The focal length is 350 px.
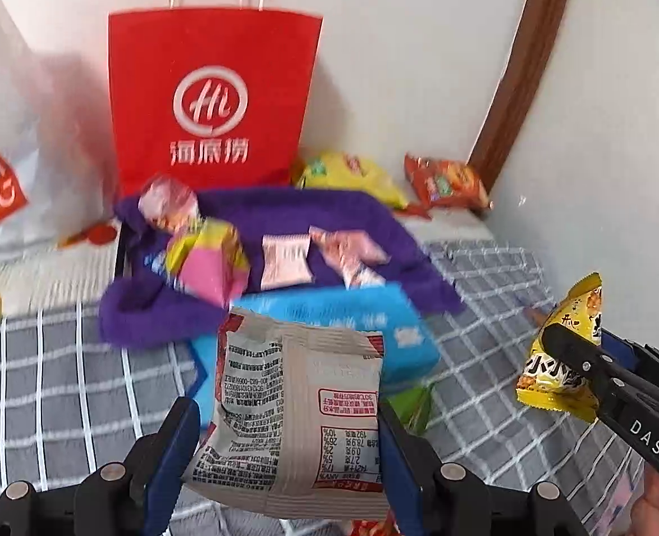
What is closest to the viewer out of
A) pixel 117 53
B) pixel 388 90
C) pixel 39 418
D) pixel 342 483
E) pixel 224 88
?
pixel 342 483

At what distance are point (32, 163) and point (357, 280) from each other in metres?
0.37

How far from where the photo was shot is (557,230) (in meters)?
0.57

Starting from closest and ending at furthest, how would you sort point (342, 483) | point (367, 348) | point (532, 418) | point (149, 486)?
1. point (149, 486)
2. point (342, 483)
3. point (367, 348)
4. point (532, 418)

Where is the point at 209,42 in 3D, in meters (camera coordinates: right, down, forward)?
(-0.113, -0.242, 0.291)

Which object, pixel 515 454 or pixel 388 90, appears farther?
pixel 388 90

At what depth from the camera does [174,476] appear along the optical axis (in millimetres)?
71

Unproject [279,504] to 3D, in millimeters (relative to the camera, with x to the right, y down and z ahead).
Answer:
(-13, 69, 83)

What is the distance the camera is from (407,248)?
15.98 inches

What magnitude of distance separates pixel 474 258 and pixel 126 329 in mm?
463

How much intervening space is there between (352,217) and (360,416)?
39.8 cm

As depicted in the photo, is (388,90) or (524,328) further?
(388,90)

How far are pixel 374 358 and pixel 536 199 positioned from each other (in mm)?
668

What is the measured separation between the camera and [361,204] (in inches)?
19.10

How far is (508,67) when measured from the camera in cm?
55.4

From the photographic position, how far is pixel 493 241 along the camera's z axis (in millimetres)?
552

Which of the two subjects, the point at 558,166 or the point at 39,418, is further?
the point at 558,166

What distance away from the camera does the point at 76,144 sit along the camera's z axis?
11.96 inches

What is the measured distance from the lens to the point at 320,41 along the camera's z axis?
0.43 m

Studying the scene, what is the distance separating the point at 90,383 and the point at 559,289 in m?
0.75

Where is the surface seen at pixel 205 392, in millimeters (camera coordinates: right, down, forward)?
(-96, 96, 244)

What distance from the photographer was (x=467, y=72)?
0.55m

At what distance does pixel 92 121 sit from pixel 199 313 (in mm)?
335
